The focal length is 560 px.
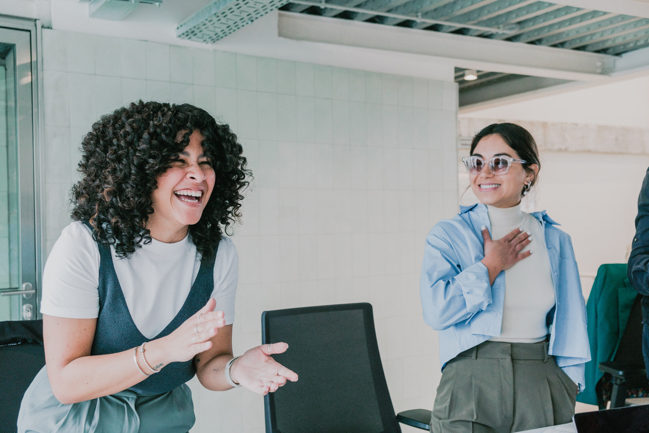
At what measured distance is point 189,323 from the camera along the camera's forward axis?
4.06 feet

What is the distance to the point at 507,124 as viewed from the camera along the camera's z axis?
6.77ft

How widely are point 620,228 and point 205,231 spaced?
7988 mm

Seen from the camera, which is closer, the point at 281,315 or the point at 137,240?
the point at 137,240

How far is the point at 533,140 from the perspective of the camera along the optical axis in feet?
6.85

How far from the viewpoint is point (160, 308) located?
148cm

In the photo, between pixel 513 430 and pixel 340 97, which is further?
pixel 340 97

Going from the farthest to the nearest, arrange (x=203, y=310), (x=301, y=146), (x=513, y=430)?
(x=301, y=146) → (x=513, y=430) → (x=203, y=310)

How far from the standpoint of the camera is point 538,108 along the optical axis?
24.6 feet

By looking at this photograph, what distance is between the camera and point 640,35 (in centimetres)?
399

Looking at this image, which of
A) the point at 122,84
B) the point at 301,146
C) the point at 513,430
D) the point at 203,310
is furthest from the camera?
the point at 301,146

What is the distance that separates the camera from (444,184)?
4168mm

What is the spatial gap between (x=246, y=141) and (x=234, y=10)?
89 centimetres

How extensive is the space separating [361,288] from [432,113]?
1.41 meters

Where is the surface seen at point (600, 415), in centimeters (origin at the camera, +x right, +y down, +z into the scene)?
(57, 41, 115)

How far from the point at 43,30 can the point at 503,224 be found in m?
2.47

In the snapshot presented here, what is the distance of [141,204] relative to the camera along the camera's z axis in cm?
142

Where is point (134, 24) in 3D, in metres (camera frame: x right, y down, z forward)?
(-1.05, -1.06, 3.09)

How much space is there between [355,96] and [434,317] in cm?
229

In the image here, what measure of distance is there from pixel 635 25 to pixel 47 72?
3712mm

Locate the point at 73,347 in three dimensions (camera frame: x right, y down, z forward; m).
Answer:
(-0.60, 0.31, 1.33)

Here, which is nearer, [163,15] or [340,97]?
[163,15]

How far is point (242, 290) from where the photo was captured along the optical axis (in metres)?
3.40
